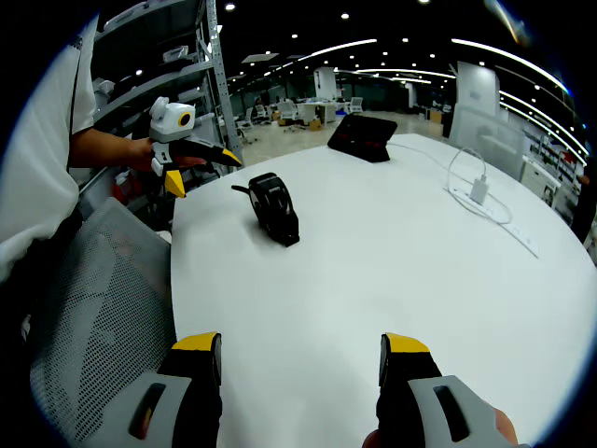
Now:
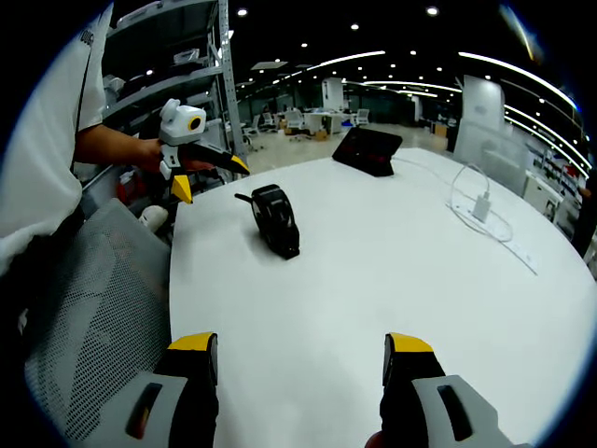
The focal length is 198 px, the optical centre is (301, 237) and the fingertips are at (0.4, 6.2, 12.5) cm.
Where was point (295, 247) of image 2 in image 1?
[295, 234]
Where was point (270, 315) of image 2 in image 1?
[273, 305]
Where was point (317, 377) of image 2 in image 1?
[321, 370]
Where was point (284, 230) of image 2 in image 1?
[283, 217]
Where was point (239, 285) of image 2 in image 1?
[239, 275]
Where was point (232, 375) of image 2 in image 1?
[238, 370]
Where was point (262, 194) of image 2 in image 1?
[259, 182]
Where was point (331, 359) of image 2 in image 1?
[334, 353]
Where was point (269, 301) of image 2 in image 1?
[270, 290]
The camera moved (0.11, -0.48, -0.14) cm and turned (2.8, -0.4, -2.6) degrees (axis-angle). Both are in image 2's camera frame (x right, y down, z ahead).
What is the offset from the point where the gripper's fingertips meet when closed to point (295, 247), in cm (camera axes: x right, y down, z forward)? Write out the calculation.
Same point in image 1: (295, 234)
Lens distortion: small
With the camera's turn undone = (295, 234) rotated by (-2.8, 0.4, 2.6) degrees = (296, 243)
Disparity in y = 243 - 247 = -4 px, too small to triangulate
Depth by eye ≈ 27.9 cm
Right of the camera = (x - centre x) · depth / focal length = (295 - 301) · 27.9 / 198 = -0.8 cm
Down from the camera = (y - centre y) · depth / focal length = (247 - 237) · 27.9 / 198 = 1.4 cm
Offset = (right, down, depth) - fingertips = (-0.8, 1.4, 27.9) - (0.4, 6.2, 12.5) = (-1.2, -4.8, 15.4) cm
Is that point where the fingertips would close? no
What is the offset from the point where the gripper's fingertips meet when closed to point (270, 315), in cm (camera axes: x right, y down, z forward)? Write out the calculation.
Same point in image 1: (273, 305)
Lens distortion: small
With the camera's turn undone = (273, 305) rotated by (-2.8, 0.4, 2.6) degrees = (271, 315)
Disparity in x = 271 - 270 = 1 px, too small to triangulate
Depth by eye ≈ 20.8 cm
Right of the camera ≈ -3.4 cm
Down from the camera ≈ 8.8 cm
Offset = (right, down, depth) - fingertips = (-3.4, 8.8, 20.8) - (0.4, 6.2, 12.5) = (-3.8, 2.6, 8.3) cm
Is that point where the fingertips would close? no
